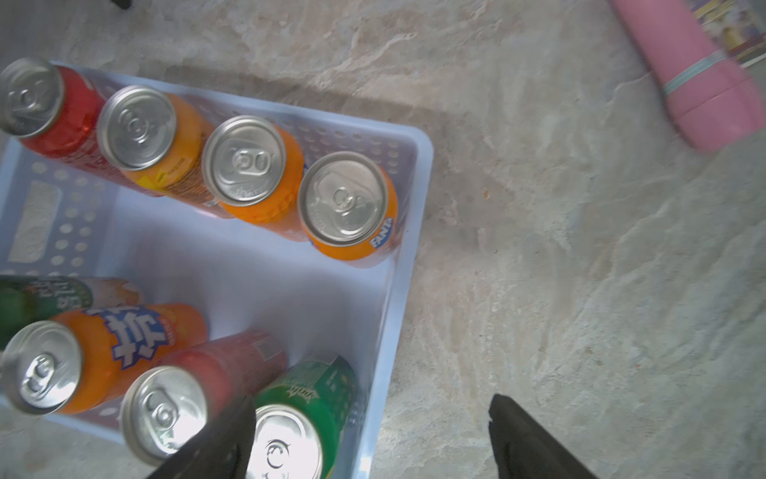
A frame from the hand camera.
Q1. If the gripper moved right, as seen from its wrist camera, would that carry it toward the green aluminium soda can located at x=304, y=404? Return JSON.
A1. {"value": "no"}

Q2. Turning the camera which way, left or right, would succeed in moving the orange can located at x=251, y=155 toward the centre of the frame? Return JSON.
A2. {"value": "left"}

